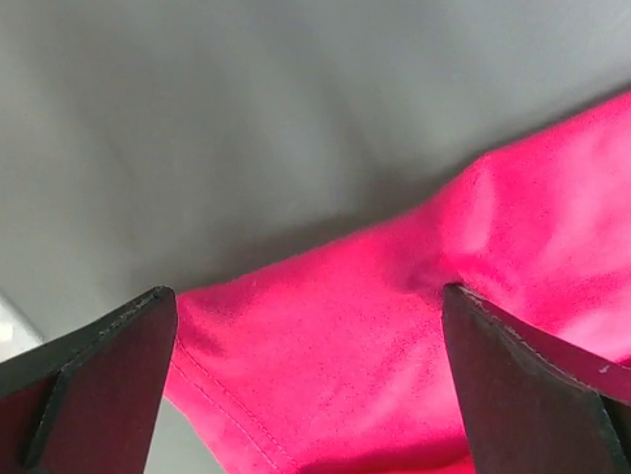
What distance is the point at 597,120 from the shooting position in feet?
0.405

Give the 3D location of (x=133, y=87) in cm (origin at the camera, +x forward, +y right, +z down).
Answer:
(14.0, -5.1, -4.2)

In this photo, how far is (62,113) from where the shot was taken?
147 millimetres

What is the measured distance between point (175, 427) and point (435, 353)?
107mm

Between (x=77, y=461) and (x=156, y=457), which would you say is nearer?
(x=77, y=461)

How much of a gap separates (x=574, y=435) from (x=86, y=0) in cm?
14.6

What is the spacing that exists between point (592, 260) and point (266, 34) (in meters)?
0.106

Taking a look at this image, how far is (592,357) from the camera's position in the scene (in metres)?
0.092

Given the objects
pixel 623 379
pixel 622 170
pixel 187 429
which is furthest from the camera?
pixel 187 429

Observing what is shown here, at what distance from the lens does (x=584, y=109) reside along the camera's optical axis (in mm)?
123

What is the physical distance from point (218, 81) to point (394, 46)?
4.7 centimetres

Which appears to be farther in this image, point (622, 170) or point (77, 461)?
point (622, 170)

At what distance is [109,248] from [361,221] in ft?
0.274

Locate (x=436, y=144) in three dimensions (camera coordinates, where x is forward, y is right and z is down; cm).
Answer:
(13.3, 3.2, -2.4)

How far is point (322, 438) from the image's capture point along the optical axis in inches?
7.14

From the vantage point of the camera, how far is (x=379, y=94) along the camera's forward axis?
130mm

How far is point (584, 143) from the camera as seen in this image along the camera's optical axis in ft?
0.414

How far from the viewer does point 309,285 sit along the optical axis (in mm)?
155

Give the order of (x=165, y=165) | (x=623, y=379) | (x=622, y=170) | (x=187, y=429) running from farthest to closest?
1. (x=187, y=429)
2. (x=165, y=165)
3. (x=622, y=170)
4. (x=623, y=379)

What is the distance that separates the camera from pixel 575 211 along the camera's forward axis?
135 mm

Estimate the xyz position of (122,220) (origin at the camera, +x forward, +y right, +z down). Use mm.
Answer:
(159, -61, -5)

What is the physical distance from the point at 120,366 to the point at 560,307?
0.388 ft

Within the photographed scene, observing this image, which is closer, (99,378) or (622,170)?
(99,378)
